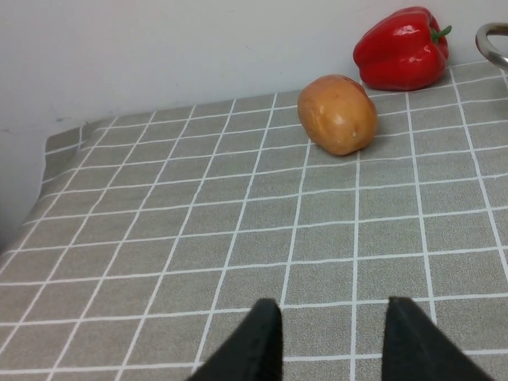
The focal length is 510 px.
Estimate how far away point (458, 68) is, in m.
0.525
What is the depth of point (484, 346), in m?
0.279
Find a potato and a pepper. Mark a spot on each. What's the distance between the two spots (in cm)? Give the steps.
Potato: at (335, 106), depth ≈ 40.7 cm
Pepper: at (400, 54), depth ≈ 47.6 cm
Gap across the image ≈ 8.8 cm
Depth gap = 47.6 - 40.7 = 6.9 cm
Distance = √(gap across the image² + depth gap²) = √(8.8² + 6.9²) = 11.2 cm
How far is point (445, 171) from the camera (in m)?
0.401
